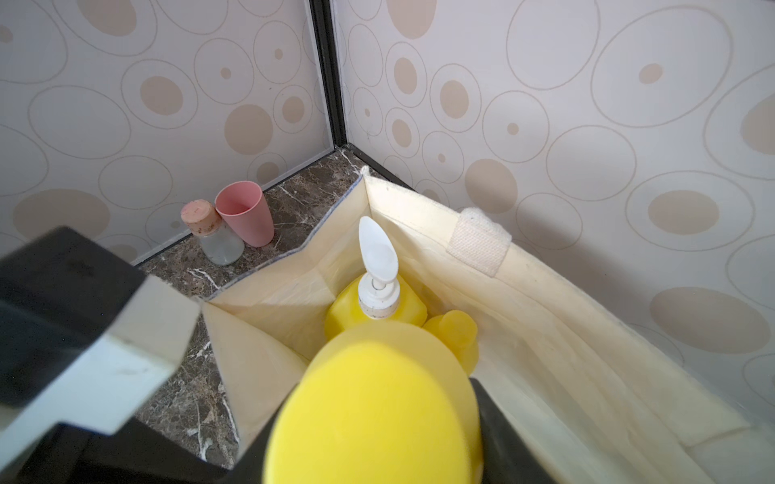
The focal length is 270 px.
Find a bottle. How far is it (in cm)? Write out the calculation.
Location: (222, 244)
Endpoints: (199, 242), (223, 221)
Span in pixels = sqrt((223 - 199)^2 + (242 - 221)^2) = 32 px
True span: about 5.2 cm
Depth = focal length * true span / span in pixels = 270 * 5.2 / 32 = 43.9 cm
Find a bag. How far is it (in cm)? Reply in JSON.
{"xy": [609, 412], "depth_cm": 18.4}
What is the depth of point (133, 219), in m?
0.53
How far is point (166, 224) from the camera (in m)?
0.57
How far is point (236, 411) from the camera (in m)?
0.14
